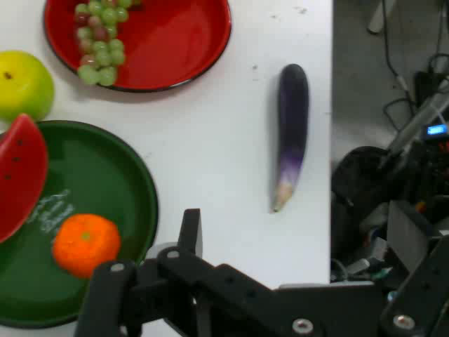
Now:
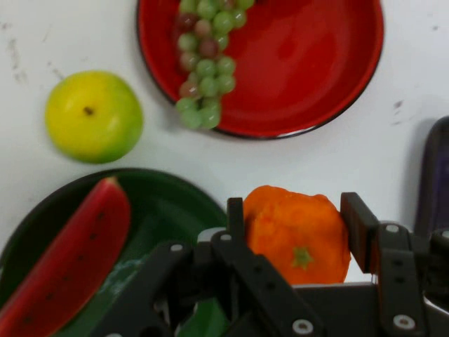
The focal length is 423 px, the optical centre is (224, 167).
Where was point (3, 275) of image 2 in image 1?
out of view
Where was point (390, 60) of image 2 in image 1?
[242, 39]
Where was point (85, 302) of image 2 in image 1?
[14, 226]
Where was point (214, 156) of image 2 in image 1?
[116, 114]
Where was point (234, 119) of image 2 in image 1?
[129, 84]
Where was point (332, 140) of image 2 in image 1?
[208, 95]
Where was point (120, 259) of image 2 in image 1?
[43, 195]
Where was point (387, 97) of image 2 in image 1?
[244, 63]
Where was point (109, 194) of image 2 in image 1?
[27, 124]
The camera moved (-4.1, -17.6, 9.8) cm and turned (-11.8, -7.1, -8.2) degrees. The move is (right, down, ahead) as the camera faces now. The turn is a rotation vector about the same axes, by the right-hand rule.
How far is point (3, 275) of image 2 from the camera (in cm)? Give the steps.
Match in image 1: out of view, so can't triangulate
Depth by eye ~ 36.1 cm
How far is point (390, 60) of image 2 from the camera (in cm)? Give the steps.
Match in image 1: (242, 39)
Lens distortion: small
Corrected for the turn = (242, 39) rotated by (11.8, 7.1, 8.2) degrees = (326, -58)
Parallax in y = -58 - 60 = -118 px
Pixels from centre = -58 - 167 = -225 px
Depth = (focal length * move down - pixels from centre * move ahead) / parallax = (423 * (-17.6) - (-225) * 9.8) / (-118) = (-7444.8 - (-2205)) / (-118) = -5239.8 / (-118) = 44.4 cm
